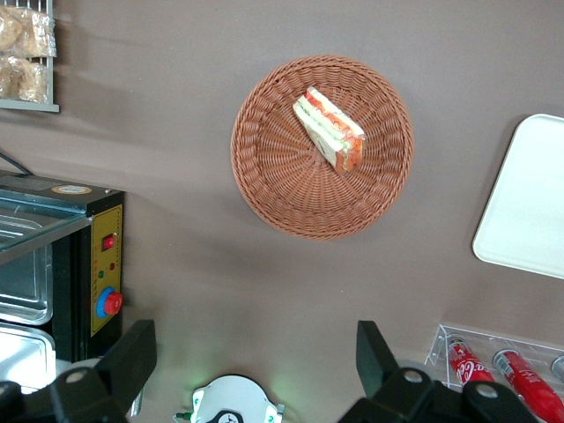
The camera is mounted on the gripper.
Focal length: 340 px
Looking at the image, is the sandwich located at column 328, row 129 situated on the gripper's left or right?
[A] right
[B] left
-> A
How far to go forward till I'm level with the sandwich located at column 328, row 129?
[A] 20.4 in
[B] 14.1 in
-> B
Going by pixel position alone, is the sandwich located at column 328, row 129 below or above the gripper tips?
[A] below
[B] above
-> B
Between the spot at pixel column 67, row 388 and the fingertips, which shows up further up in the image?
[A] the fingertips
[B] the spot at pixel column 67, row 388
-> A
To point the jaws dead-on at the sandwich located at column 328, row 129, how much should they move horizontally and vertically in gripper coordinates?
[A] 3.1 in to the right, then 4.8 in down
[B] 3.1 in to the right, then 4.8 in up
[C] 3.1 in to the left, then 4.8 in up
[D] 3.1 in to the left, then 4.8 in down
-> B
